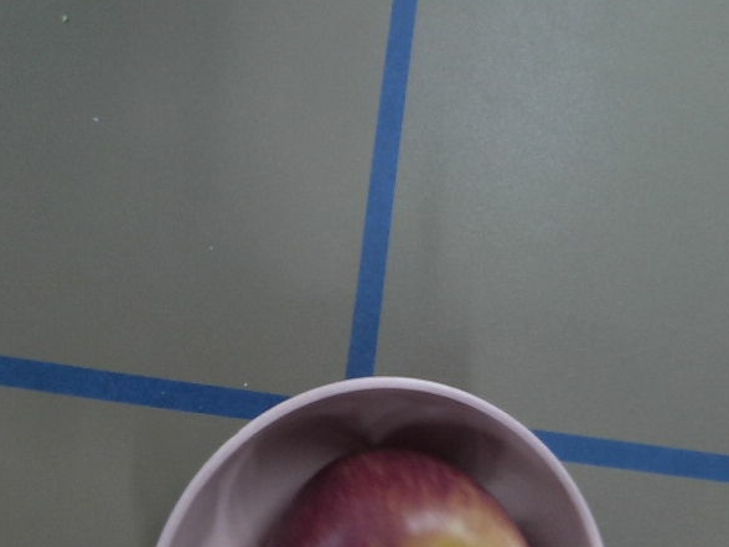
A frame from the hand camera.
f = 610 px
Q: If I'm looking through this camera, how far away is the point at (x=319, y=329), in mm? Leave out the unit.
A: 242
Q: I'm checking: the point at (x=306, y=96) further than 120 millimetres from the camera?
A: Yes
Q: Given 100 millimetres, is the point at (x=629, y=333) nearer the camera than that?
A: No
